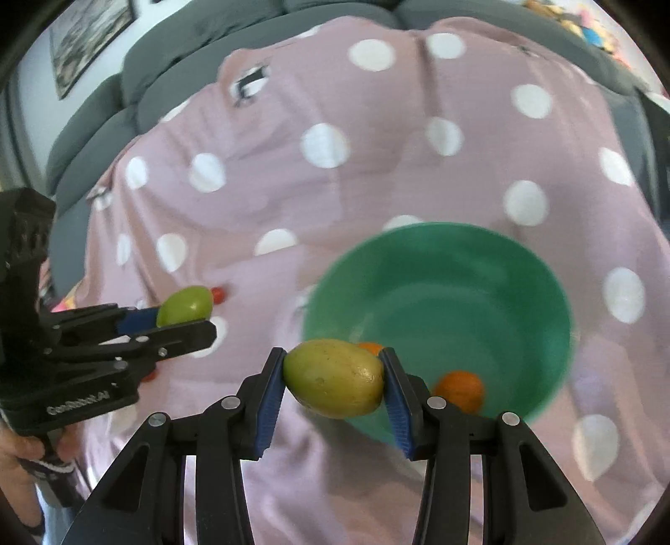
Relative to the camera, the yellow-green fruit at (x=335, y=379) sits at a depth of 96 millimetres.
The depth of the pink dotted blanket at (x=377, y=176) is 375 millimetres.
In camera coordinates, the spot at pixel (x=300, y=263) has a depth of 328 millimetres.
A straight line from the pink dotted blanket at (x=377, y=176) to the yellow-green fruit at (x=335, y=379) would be 354 millimetres long.
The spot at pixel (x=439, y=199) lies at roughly 365 millimetres from the camera.
